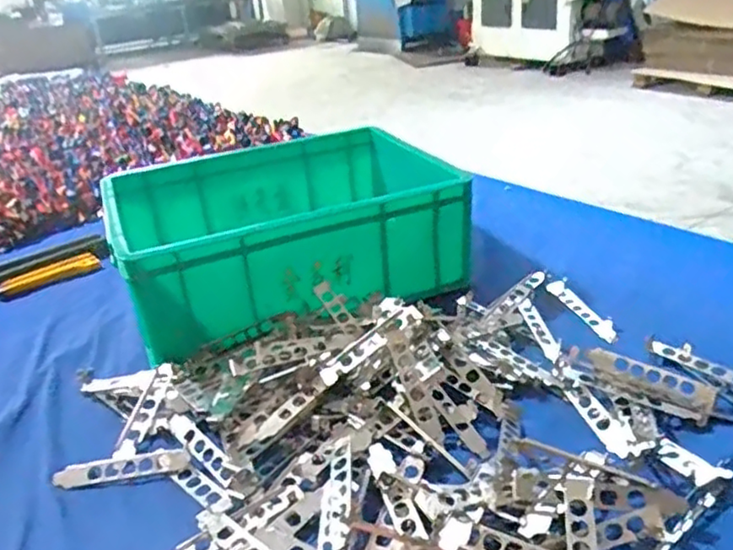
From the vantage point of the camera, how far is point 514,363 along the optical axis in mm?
643

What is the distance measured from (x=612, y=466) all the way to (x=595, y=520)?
0.066m

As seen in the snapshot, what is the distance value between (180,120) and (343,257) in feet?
3.624

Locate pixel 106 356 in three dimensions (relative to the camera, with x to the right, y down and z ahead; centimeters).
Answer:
(-30.2, 9.5, 75.1)

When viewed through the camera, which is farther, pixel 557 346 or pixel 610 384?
pixel 557 346

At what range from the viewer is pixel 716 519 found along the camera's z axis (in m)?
0.470

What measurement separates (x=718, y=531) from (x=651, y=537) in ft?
0.169

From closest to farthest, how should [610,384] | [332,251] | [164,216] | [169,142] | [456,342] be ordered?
[610,384], [456,342], [332,251], [164,216], [169,142]

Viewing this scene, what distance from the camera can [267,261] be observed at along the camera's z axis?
2.305ft

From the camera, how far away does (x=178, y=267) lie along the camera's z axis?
2.191ft

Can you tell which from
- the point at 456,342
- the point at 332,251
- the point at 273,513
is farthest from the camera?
the point at 332,251

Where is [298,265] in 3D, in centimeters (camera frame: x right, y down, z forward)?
(-7.6, -1.1, 71.9)

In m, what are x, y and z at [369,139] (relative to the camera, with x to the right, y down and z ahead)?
(0.005, -0.211, 1.006)

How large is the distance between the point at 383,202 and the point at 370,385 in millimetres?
220

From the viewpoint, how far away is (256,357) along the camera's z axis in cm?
62.7

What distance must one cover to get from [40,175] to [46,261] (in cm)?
43.4

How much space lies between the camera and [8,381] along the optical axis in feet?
2.390

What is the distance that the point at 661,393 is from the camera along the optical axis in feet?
1.912

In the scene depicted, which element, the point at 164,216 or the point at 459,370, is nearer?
the point at 459,370

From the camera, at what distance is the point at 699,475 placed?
493 millimetres

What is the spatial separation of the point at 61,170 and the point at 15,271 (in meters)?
0.460

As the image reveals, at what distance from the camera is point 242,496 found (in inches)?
20.61

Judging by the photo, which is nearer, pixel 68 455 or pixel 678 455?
pixel 678 455
